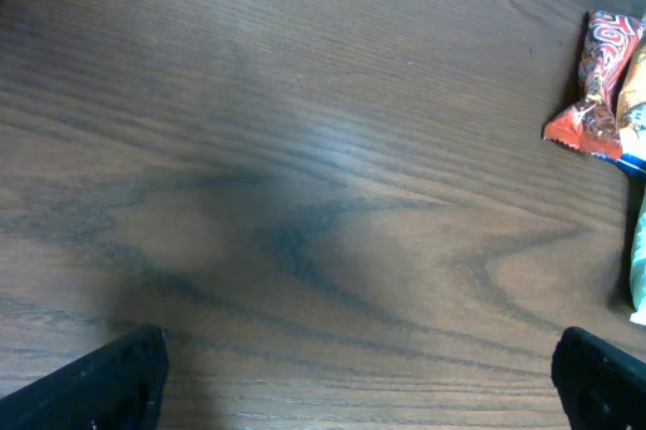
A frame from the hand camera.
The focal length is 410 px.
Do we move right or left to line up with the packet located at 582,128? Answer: To grasp the packet located at 582,128, the jaws have to slide right.
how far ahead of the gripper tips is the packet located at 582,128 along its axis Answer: The approach depth from the fingertips to the packet located at 582,128 is about 20.9 cm.
